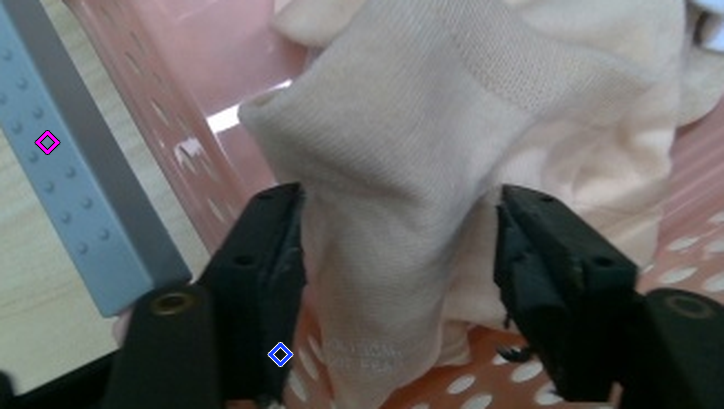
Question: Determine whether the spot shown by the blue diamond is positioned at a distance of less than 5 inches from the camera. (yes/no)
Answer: Yes.

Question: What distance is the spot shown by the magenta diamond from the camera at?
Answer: About 3.1 inches.

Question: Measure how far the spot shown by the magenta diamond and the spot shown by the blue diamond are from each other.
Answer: About 2.1 inches.

